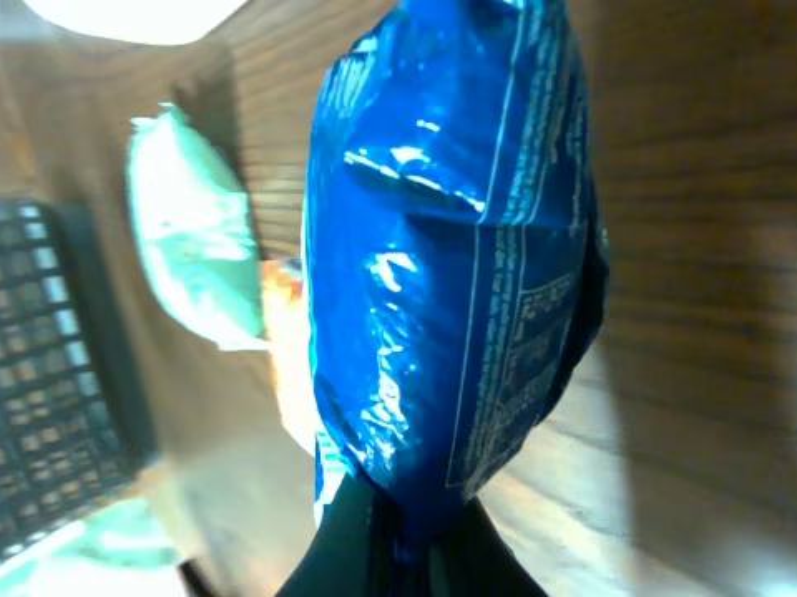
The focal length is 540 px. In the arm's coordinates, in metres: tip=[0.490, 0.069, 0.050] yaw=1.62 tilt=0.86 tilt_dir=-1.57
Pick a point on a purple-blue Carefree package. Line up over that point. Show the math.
Purple-blue Carefree package: at (457, 239)
Spot straight below the gripper: (583, 377)
Gap right in the image ≈ 0.017 m, ignoring height (the point only appears left of the landing spot because of the viewpoint)
Gap up in the image ≈ 0.051 m
Image right, in the arm's axes = (cos(yaw), sin(yaw)) = (cos(1.62), sin(1.62)) = (-0.049, 0.999)
Image up, in the arm's axes = (-sin(yaw), cos(yaw)) = (-0.999, -0.049)
Move = gap right × image right + gap up × image up = 0.017 × (-0.049, 0.999) + 0.051 × (-0.999, -0.049) = (-0.052, 0.014) m
Goal = tip + move = (0.490, 0.069) + (-0.052, 0.014) = (0.438, 0.083) m
Length of the move = √((-0.052)² + 0.014²) = 0.054 m
Lined up already (within 0.02 m)? 0.054 ≥ 0.02, so no
